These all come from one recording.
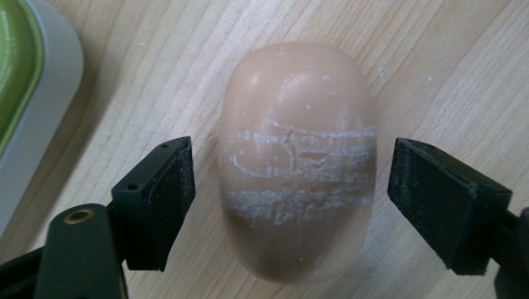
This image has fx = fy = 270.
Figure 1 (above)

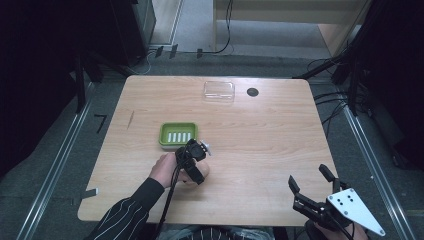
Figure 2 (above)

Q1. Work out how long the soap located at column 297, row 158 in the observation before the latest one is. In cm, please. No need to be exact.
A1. 8 centimeters

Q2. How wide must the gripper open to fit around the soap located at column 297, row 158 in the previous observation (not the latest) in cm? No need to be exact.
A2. 5 centimeters

